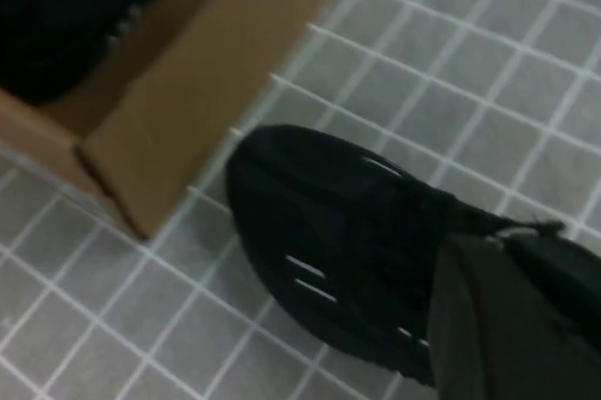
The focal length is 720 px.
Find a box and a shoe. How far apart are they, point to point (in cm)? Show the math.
Box: at (126, 137), depth ≈ 36.0 cm
Shoe: at (340, 232), depth ≈ 35.6 cm
Difference across the image ≈ 11.5 cm
Depth difference = 36.0 − 35.6 = 0.4 cm
Distance = √(difference across the image² + depth difference²) = √(11.5² + 0.4²) = 11.5 cm
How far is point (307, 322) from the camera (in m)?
0.379
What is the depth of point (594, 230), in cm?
38.9
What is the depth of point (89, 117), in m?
0.493
